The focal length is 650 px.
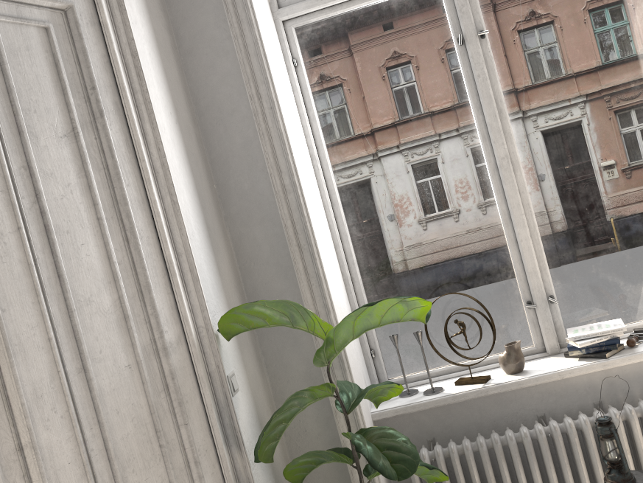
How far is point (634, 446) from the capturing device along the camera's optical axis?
275 centimetres

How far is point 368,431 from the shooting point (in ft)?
7.37

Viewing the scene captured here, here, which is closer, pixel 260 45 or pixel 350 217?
pixel 260 45

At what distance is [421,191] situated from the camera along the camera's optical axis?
3182 millimetres

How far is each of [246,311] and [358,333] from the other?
0.40 meters

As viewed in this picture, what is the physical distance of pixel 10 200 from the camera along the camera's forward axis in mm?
1709

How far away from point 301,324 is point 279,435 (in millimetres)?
382

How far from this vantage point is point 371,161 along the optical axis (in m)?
3.21

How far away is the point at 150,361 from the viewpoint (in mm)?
2002

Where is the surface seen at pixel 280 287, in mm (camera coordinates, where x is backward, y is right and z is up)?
(-2791, -172, -198)

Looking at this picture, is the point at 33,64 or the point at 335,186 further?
the point at 335,186

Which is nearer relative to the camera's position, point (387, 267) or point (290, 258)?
point (290, 258)

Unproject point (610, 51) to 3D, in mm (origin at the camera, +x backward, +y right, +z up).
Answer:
(-3015, 1347, 883)

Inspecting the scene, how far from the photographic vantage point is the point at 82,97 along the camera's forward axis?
200 cm

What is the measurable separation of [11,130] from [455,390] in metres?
2.11

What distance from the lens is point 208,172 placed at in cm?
276

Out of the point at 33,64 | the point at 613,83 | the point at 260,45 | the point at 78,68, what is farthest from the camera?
the point at 613,83

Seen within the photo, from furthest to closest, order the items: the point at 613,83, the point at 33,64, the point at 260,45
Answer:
1. the point at 613,83
2. the point at 260,45
3. the point at 33,64

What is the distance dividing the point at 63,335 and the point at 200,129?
1273 mm

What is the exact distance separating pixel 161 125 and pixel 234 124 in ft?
1.53

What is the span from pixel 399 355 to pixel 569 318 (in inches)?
33.0

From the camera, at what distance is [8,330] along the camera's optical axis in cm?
163

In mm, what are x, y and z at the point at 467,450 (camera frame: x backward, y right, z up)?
(-2810, 628, -898)
